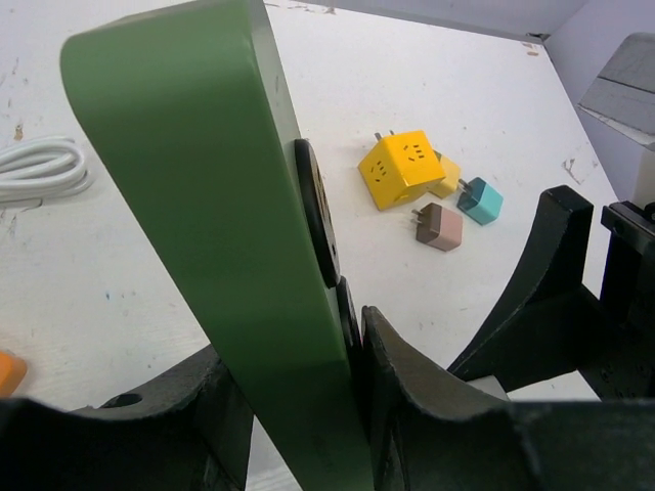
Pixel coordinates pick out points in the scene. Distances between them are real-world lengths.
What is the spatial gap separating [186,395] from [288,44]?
0.483 meters

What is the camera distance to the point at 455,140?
53.6 centimetres

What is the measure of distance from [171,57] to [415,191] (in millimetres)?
385

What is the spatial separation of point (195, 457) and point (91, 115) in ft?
0.213

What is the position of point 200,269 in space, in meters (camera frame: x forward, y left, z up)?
(0.074, 0.025, -0.004)

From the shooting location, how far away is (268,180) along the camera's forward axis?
0.210 ft

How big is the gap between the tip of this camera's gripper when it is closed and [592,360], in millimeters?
133

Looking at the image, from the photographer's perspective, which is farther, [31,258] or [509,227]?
[509,227]

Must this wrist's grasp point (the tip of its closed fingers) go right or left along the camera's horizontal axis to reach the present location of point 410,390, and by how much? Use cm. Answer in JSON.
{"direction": "right", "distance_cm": 2.3}

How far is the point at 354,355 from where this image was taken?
10.8 centimetres

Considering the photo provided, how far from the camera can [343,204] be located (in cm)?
42.5

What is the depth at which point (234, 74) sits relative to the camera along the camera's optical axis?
0.177 feet

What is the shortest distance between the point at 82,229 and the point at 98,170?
0.056 metres

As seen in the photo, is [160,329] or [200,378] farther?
[160,329]

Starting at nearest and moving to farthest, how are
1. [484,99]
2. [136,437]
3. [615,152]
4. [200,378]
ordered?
1. [136,437]
2. [200,378]
3. [484,99]
4. [615,152]

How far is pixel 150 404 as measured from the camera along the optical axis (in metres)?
0.071

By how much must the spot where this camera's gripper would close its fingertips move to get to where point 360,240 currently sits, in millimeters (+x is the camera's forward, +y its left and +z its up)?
(270, -36, 33)

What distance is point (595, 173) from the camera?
25.67 inches

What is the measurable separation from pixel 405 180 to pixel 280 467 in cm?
27.8

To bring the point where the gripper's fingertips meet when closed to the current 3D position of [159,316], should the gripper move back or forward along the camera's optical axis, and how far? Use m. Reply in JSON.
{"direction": "forward", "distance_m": 0.168}

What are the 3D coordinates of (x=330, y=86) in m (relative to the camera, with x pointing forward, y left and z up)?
(0.478, 0.005, 0.195)

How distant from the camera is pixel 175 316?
32.2 cm

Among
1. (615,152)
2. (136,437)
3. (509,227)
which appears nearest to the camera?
(136,437)

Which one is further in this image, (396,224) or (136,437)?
(396,224)

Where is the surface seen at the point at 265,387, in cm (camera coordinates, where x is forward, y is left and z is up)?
(9.8, 1.7, -3.4)

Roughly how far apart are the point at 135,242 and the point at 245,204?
30.2 cm

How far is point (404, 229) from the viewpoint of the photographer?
0.447 meters
